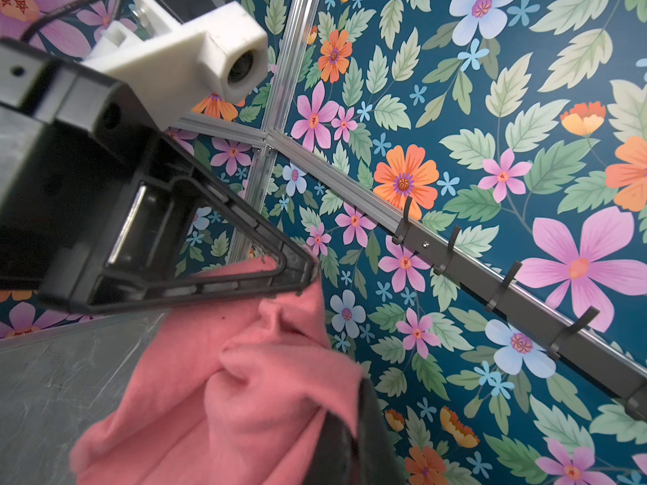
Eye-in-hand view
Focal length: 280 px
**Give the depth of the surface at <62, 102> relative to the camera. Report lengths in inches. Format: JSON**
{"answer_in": 3.2}

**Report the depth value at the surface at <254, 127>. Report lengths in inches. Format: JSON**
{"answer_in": 25.2}

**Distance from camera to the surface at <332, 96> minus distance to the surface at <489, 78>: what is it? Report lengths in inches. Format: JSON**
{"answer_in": 7.4}

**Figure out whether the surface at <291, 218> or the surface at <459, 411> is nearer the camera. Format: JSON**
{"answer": "surface at <459, 411>"}

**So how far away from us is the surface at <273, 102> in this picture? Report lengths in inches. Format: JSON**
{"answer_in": 24.3}

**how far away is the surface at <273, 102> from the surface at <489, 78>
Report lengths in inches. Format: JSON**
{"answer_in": 16.9}

